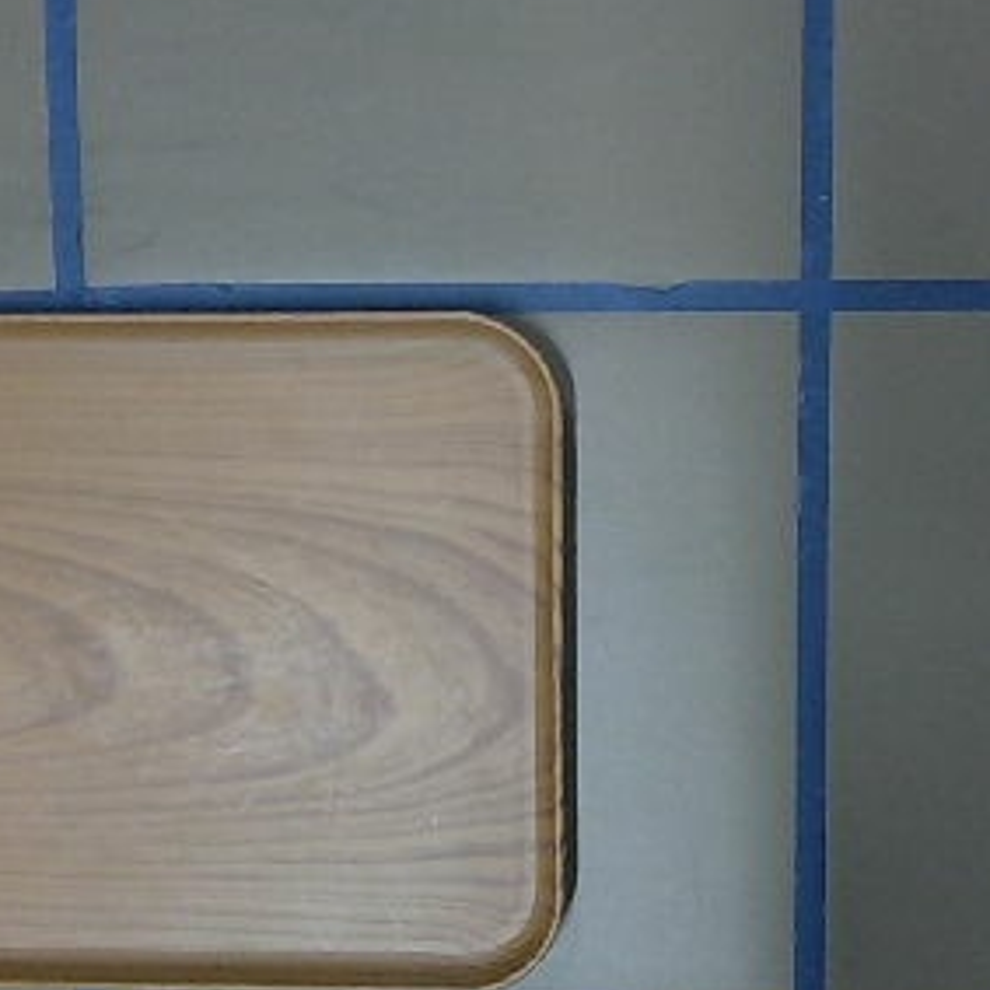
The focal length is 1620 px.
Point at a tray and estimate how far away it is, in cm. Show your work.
Pixel: (78, 648)
Opposite edges: (96, 316), (96, 981)
Apparent size = 981 - 316 = 665 px
Physical size ≈ 22.3 cm
Distance = focal length * physical size / apparent size = 1620 * 22.3 / 665 = 54.3 cm
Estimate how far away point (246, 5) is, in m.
0.52
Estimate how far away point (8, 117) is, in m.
0.53
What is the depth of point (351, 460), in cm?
52.7
